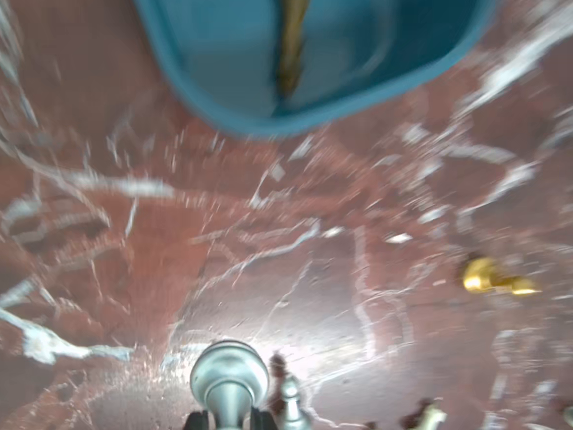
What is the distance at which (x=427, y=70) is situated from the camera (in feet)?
0.556

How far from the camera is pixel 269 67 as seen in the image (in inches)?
8.18

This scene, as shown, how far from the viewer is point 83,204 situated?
183 mm

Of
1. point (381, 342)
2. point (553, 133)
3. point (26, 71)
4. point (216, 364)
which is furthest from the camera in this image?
point (553, 133)

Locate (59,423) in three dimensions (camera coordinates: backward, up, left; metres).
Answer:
(-0.187, -0.129, 0.150)

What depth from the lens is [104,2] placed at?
0.587 feet

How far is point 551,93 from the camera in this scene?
279 mm

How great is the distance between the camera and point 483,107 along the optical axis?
0.263m

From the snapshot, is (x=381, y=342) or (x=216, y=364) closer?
(x=216, y=364)

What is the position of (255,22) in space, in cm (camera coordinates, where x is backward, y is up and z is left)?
(-20.3, 10.6, 2.0)

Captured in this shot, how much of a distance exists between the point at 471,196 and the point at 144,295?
24.0cm

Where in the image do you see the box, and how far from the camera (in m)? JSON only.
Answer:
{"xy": [201, 21], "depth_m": 0.193}

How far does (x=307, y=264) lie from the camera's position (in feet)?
0.761

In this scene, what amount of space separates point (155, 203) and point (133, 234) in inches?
0.91

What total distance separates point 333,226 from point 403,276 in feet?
0.217

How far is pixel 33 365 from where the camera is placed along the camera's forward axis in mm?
180

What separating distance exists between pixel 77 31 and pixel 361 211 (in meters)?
0.205
